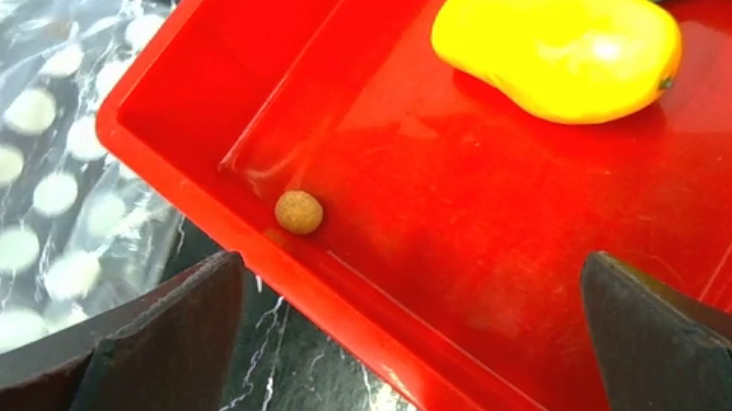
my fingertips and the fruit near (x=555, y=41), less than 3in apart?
no

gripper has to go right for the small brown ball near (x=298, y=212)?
no

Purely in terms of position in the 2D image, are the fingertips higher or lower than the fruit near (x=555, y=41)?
In the 2D image, the fingertips appear lower than the fruit near (x=555, y=41).

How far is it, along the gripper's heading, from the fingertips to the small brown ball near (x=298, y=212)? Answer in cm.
The small brown ball near (x=298, y=212): 10.3cm.

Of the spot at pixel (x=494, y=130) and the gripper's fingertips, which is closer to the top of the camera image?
The spot at pixel (x=494, y=130) is nearer the top of the camera image than the gripper's fingertips.

